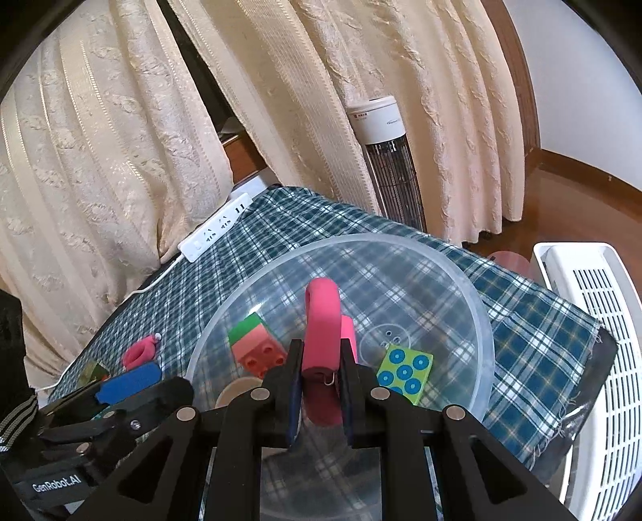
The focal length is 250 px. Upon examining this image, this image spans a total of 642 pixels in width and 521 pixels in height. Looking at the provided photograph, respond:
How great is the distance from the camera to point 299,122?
452mm

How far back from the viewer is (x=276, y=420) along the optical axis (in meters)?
0.069

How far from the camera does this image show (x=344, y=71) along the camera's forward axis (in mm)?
428

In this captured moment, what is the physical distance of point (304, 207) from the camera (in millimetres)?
398

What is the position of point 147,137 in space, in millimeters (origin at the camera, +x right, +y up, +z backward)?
(-387, 320, -372)

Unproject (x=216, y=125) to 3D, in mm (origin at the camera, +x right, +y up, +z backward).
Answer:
(-264, 390, -482)

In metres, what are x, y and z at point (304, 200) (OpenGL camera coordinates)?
(-0.031, 0.143, -0.418)

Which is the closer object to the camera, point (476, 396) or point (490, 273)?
point (476, 396)

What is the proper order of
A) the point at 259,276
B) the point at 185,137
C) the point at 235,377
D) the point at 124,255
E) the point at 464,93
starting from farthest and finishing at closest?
the point at 464,93, the point at 124,255, the point at 185,137, the point at 259,276, the point at 235,377

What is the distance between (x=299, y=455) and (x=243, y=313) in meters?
0.145

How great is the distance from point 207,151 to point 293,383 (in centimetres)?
46.0

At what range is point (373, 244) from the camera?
20.6 cm

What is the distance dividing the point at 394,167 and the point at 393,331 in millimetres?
505

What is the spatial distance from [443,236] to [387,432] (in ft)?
3.079

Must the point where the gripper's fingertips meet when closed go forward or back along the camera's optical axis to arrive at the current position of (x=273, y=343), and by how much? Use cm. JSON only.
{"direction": "forward", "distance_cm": 4.7}

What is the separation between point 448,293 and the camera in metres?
0.171

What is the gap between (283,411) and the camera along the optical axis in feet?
0.237

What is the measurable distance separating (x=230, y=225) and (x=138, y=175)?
0.827 ft

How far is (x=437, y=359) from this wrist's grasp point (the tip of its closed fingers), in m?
0.076

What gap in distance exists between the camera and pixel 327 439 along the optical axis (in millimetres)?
135

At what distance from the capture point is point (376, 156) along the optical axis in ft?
1.679

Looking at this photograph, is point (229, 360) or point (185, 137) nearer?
point (229, 360)

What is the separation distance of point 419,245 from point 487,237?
1251 mm

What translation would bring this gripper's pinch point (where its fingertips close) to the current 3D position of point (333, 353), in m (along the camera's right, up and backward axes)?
(0.003, 0.008, 0.033)

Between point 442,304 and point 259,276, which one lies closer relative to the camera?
point 442,304

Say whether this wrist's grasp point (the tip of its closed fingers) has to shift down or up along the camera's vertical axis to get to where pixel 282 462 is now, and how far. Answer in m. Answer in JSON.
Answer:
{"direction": "down", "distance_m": 0.084}

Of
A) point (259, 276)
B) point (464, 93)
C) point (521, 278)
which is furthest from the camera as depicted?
point (464, 93)
